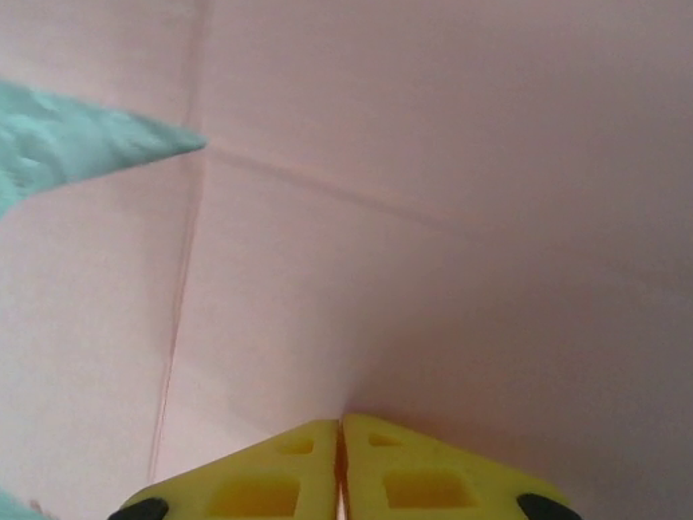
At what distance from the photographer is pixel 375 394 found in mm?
93

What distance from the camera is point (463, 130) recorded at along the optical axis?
0.258 feet

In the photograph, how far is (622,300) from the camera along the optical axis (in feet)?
0.251

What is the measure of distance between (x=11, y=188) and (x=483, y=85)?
10.3cm

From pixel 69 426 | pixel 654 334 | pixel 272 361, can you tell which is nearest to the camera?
pixel 654 334

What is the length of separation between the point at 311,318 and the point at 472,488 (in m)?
0.039

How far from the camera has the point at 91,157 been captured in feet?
0.342

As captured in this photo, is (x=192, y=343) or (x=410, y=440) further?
(x=192, y=343)

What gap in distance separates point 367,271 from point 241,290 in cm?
2.5

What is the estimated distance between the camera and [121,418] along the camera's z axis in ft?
0.379

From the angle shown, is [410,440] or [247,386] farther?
[247,386]

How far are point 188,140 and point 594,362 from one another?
78mm

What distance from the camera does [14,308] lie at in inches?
4.76

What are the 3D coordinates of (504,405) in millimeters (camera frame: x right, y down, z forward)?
(26, 24, 86)

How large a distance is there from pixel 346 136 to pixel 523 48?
2.9 centimetres

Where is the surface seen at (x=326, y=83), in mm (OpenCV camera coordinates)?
(-3, -29, 84)

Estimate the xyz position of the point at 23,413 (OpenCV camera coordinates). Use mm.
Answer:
(-79, 38, 127)

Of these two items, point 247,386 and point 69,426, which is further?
point 69,426

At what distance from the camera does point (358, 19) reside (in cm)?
8.1

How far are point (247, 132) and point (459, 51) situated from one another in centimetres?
3.8

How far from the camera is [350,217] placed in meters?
0.087

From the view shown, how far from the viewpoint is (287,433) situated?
0.084 m

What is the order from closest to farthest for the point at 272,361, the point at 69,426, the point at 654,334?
the point at 654,334, the point at 272,361, the point at 69,426
